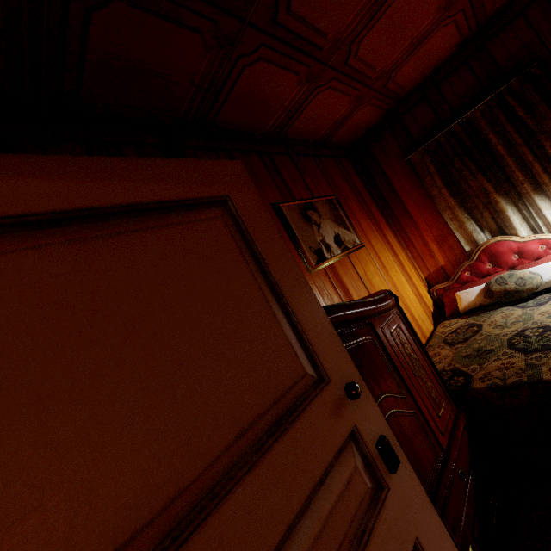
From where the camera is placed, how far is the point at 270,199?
2232mm

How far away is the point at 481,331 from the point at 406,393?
1.45 meters

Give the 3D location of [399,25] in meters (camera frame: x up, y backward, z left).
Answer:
(1.83, -2.01, -0.90)

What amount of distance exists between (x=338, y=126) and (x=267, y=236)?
259 cm

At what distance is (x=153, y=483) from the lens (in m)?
0.50

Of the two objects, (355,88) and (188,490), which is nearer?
(188,490)

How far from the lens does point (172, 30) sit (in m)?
1.29

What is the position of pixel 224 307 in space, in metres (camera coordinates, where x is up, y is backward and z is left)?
(-0.09, -0.74, 0.14)

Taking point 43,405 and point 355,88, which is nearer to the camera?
point 43,405

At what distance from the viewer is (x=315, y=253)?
2.29 metres

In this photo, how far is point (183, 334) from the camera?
2.12ft

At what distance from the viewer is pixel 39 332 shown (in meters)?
0.49

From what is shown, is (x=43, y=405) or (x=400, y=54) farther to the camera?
(x=400, y=54)

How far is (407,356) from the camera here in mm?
1553

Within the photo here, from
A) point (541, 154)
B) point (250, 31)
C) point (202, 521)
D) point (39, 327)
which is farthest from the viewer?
point (541, 154)

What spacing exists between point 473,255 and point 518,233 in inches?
16.6

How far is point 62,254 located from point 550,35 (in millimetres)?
3925

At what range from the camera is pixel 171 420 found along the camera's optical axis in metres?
0.56

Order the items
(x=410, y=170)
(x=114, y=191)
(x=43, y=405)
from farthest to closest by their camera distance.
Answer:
(x=410, y=170) > (x=114, y=191) > (x=43, y=405)

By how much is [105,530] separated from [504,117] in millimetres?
3799

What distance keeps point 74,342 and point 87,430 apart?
16 centimetres

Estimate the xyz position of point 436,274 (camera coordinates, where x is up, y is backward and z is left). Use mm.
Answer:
(16, -3492, -2046)

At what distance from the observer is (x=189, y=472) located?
1.78ft
